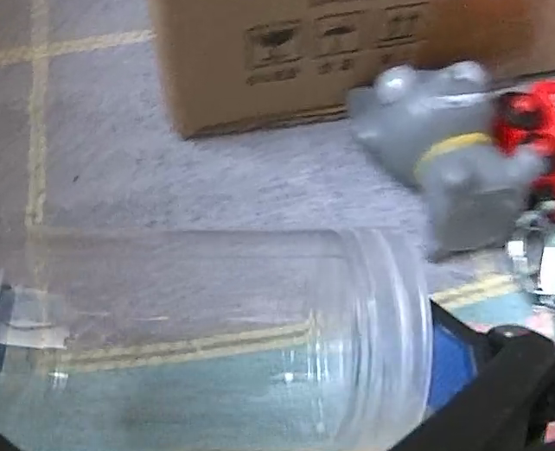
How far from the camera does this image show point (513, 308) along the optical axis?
8.48 inches

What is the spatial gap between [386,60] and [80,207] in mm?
127

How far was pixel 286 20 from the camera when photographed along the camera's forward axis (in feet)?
0.682

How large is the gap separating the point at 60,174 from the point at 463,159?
14.5 cm

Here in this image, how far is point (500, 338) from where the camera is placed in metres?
0.106

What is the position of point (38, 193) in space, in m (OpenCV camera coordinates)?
(-0.088, -0.011, 0.228)

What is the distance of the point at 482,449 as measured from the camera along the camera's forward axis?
7.0cm

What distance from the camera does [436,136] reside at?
0.689 ft

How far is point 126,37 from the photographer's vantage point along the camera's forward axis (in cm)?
27.9

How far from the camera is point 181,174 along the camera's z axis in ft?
0.780

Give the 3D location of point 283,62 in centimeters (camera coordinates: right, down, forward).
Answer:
(0.2, -5.8, 22.5)

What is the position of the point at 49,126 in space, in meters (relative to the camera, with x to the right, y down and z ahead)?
(-0.091, -0.039, 0.246)

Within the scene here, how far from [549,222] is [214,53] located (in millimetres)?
132

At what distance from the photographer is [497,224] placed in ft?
0.688

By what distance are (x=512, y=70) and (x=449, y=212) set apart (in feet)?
0.330

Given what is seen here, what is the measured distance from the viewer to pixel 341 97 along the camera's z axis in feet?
0.815
